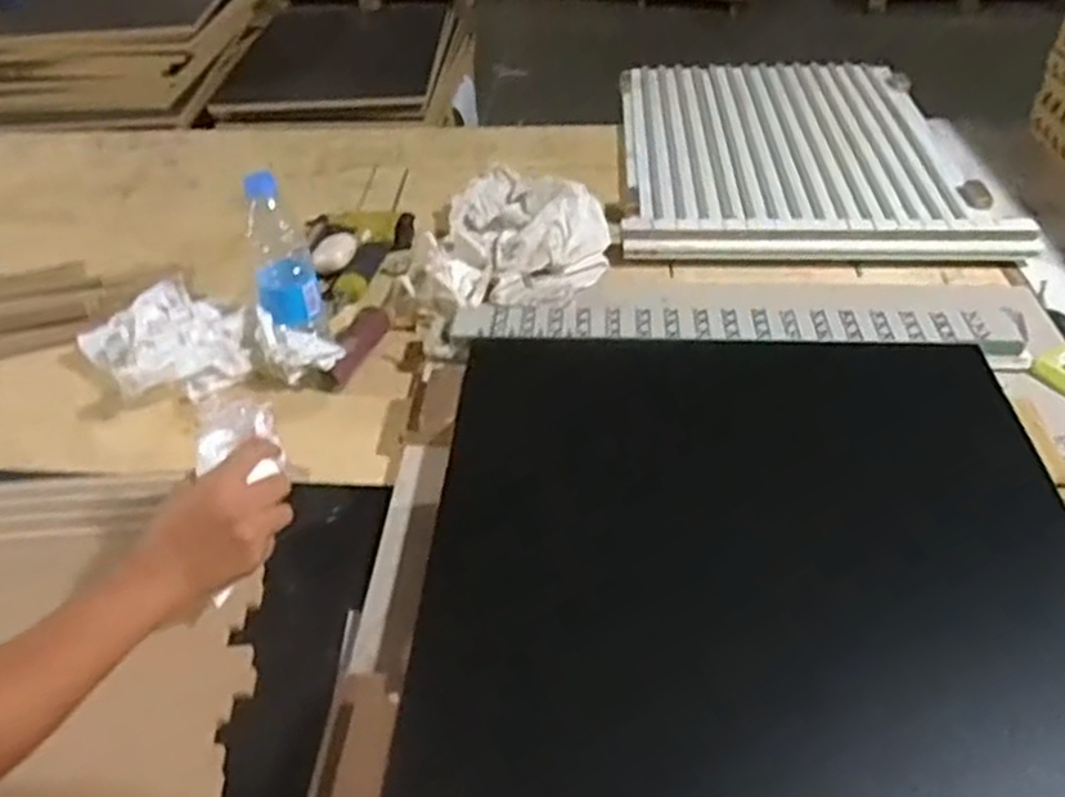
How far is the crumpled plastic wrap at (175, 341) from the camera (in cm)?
91.1
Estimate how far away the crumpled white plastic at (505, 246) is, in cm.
106.6
